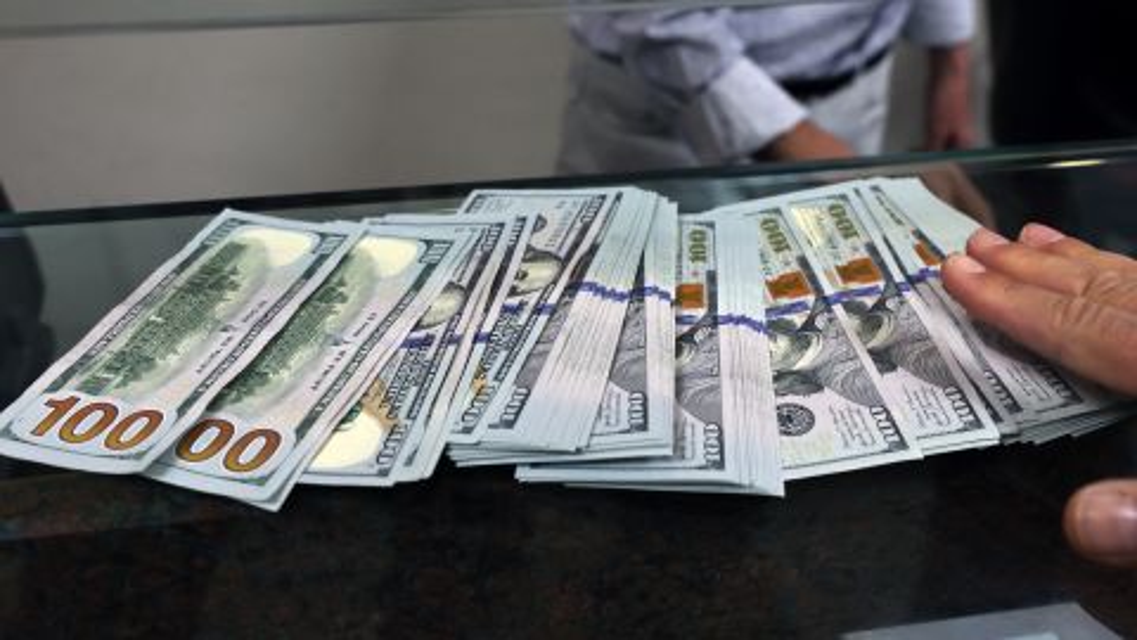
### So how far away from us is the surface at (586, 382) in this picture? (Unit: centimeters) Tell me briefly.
It's 56.0 centimetres away.

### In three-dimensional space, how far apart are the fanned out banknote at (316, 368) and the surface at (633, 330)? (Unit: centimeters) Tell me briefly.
Estimated: 11.8 centimetres.

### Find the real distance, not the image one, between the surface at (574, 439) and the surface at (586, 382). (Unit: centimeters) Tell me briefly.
About 2.9 centimetres.

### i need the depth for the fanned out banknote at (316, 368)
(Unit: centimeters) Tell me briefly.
Its depth is about 57.2 centimetres.

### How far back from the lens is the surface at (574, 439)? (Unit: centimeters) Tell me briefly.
Looks like 53.8 centimetres.

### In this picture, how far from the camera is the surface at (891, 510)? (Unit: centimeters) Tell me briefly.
Its depth is about 53.5 centimetres.

